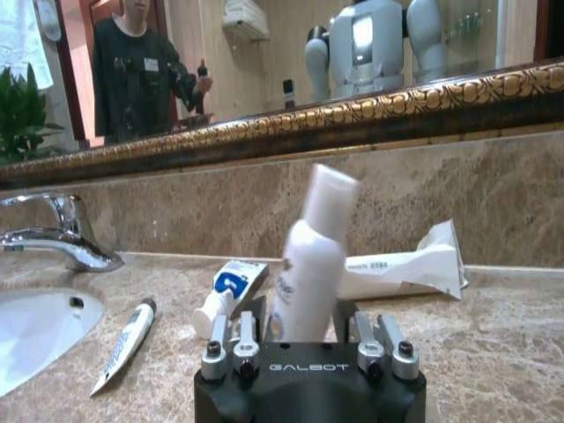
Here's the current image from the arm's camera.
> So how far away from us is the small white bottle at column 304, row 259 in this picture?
Along the camera's viewing axis, the small white bottle at column 304, row 259 is 6.7 inches out.
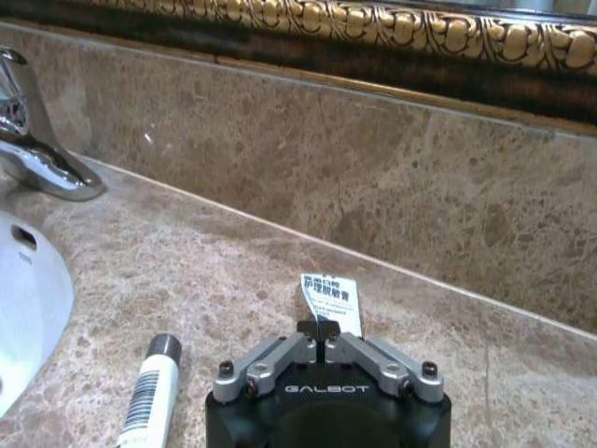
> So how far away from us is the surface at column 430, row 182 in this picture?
Along the camera's viewing axis, the surface at column 430, row 182 is 10.9 inches out.
